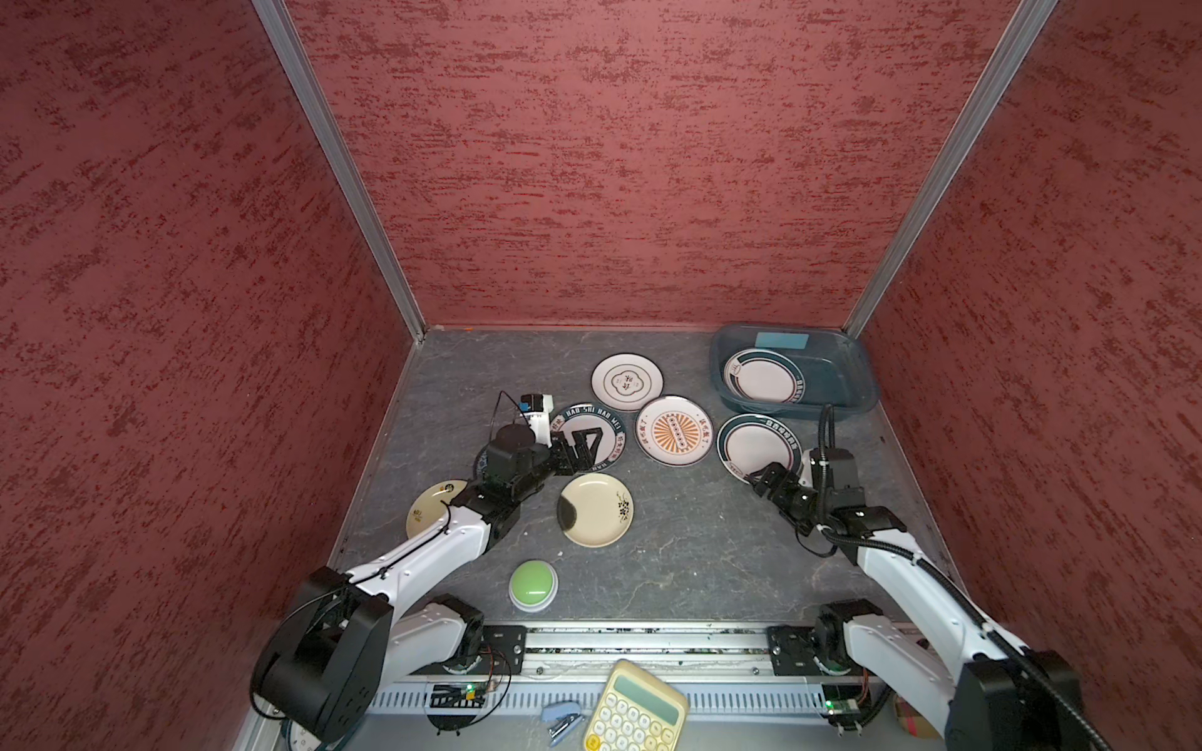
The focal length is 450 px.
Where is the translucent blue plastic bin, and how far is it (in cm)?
(841, 382), 113.7 cm
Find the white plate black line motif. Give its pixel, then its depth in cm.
(626, 380), 112.6 cm
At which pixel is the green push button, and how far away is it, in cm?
(533, 584), 80.1 cm
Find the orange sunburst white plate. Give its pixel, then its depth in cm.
(670, 428), 103.6 cm
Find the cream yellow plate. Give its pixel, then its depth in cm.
(605, 507), 91.7 cm
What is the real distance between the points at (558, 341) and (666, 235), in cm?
39.9
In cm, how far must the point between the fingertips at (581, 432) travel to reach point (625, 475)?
18.1
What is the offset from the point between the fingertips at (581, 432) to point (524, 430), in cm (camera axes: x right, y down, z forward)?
-7.2, -2.7, -17.2
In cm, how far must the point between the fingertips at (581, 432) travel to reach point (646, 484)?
20.8
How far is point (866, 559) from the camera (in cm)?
58.2
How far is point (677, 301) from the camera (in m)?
1.209
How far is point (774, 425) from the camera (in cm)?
104.0
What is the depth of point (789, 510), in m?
0.771
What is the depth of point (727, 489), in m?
0.950
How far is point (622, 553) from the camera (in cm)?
86.3
